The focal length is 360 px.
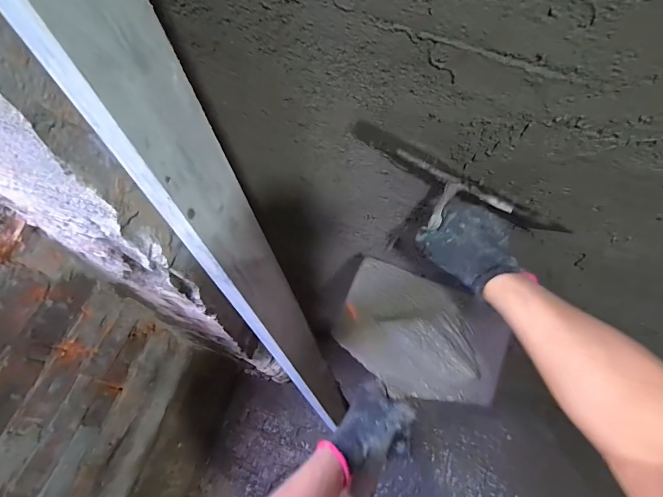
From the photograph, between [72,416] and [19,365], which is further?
[72,416]

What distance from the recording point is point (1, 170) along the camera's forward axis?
46.0 centimetres

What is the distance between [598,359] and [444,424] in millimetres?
1121

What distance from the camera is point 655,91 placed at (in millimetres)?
332

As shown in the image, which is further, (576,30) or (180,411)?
(180,411)

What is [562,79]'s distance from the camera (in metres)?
0.35

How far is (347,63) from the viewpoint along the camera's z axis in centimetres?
40.2

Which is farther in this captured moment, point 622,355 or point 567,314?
point 567,314

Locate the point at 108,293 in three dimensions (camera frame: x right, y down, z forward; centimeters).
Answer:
(-51.6, 10.3, 83.3)

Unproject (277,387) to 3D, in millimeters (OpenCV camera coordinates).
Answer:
(-199, 509, 1321)

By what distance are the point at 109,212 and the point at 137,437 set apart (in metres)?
0.90

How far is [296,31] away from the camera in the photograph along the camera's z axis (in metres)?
0.39

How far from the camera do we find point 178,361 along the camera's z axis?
1205 mm

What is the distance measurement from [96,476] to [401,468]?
0.89 metres

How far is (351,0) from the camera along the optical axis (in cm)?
34.3

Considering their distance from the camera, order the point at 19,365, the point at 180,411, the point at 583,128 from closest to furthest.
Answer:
the point at 583,128 < the point at 19,365 < the point at 180,411

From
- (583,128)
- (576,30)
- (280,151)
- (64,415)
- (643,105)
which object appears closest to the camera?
(576,30)

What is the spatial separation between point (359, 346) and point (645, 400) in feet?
1.16

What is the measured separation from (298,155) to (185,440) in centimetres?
108.6

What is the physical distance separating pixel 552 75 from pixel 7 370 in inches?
35.95

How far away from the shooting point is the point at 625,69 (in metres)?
0.33

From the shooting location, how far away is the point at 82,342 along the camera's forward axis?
0.79 metres

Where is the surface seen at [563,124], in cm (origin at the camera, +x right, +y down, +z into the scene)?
(24.7, -13.3, 38.5)
